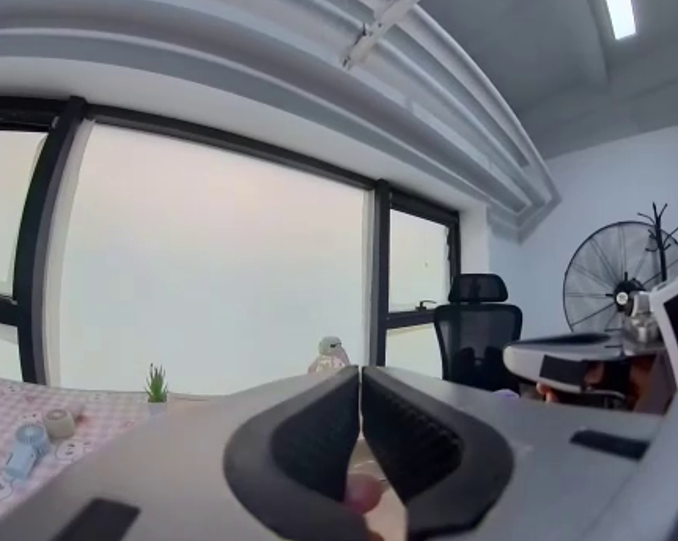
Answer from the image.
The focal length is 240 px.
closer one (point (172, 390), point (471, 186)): Point (172, 390)
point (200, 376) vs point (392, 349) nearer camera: Point (200, 376)
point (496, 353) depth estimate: 1135 millimeters
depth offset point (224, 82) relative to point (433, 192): -873 millimeters
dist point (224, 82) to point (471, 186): 1725 millimeters
